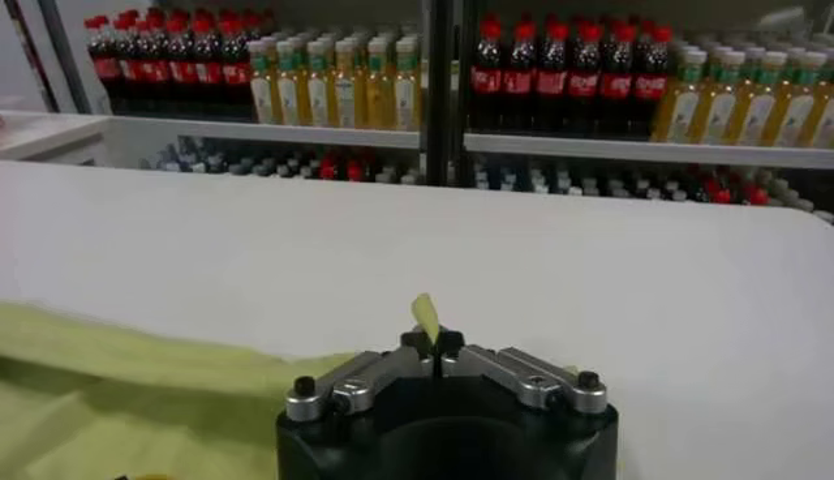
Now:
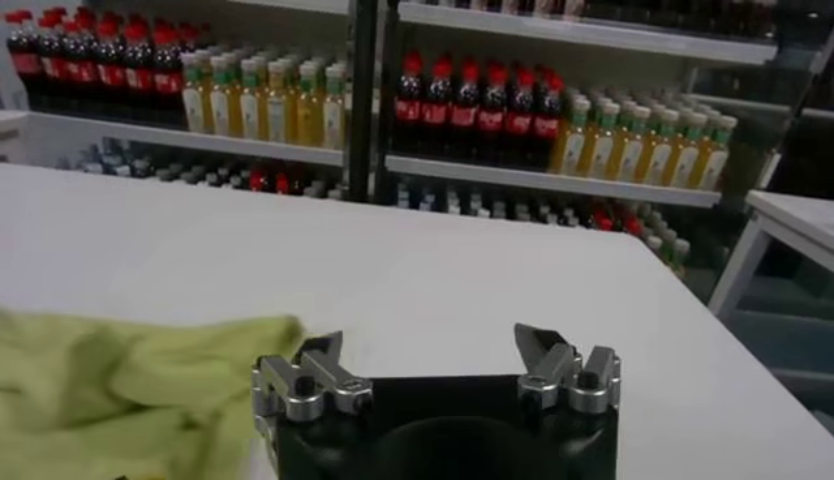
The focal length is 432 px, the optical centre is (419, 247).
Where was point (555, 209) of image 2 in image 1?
[656, 182]
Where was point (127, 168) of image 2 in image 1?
[201, 165]
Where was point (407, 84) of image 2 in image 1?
[486, 51]
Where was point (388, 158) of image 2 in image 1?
[467, 137]
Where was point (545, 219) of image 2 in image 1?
[645, 195]
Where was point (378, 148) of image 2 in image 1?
[458, 127]
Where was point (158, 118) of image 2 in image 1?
[229, 112]
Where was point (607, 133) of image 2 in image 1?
[728, 89]
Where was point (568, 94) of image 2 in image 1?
[676, 46]
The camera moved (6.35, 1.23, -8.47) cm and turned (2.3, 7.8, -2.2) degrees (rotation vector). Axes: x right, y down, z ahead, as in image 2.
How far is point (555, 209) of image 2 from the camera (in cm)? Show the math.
In image 1: (656, 182)
Lens distortion: small
Corrected for the turn = (656, 182) rotated by (-2.3, -7.8, 2.2) degrees = (585, 211)
Shift in x = 585 - 555 = 30 px
Pixels from centre = 585 - 419 = 166 px
Depth = (focal length * move right - pixels from centre * move ahead) / shift = (432 * 6.35 - 166 * (-8.47)) / 30 = (2743.2 - (-1406.02)) / 30 = 4149.22 / 30 = 138.3 cm
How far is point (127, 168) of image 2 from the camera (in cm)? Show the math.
In image 1: (201, 165)
Lens distortion: small
Corrected for the turn = (201, 165) rotated by (-2.3, -7.8, 2.2) degrees = (127, 167)
Shift in y = 167 - 168 = -1 px, too small to triangulate
Depth ~ 121.2 cm
